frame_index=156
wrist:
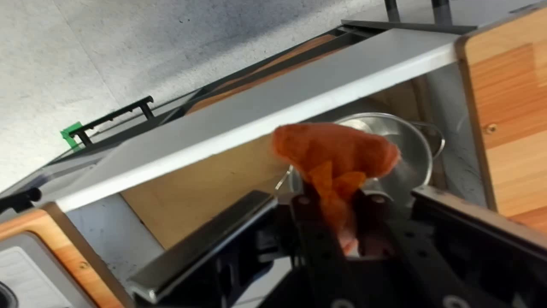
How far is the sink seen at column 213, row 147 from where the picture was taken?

24 cm

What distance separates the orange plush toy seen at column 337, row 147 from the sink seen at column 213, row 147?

12 cm

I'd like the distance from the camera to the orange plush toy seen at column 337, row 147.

14 cm

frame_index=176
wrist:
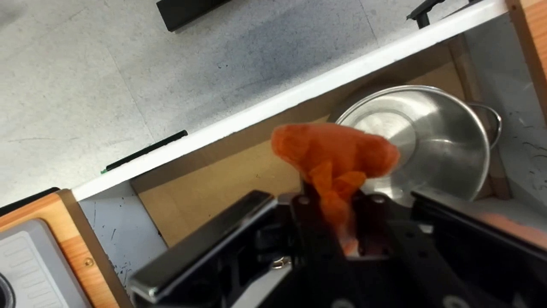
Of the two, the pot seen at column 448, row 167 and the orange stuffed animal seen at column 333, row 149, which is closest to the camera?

the orange stuffed animal

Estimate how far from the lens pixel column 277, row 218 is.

12 cm

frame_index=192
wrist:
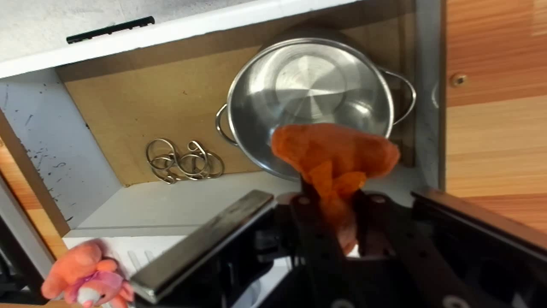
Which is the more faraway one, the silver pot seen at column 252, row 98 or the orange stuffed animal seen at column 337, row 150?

the silver pot

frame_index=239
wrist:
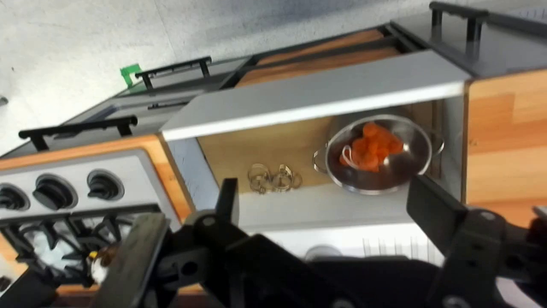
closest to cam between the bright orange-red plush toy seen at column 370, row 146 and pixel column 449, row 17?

the bright orange-red plush toy seen at column 370, row 146

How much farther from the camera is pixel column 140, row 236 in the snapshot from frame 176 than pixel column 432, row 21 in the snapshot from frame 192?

13 cm

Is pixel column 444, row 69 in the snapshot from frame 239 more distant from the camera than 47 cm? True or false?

false

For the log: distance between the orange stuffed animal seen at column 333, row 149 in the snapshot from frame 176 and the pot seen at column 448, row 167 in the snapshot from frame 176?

14 cm

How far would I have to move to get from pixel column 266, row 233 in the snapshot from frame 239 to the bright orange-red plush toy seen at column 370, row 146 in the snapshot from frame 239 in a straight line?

17 cm

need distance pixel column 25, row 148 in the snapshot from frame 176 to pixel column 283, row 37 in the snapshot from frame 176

80 cm

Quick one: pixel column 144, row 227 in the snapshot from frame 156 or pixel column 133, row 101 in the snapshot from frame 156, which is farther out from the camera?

pixel column 133, row 101 in the snapshot from frame 156

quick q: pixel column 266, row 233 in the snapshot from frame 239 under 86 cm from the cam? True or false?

true

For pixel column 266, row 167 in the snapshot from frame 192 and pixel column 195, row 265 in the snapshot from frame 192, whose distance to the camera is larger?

pixel column 266, row 167 in the snapshot from frame 192

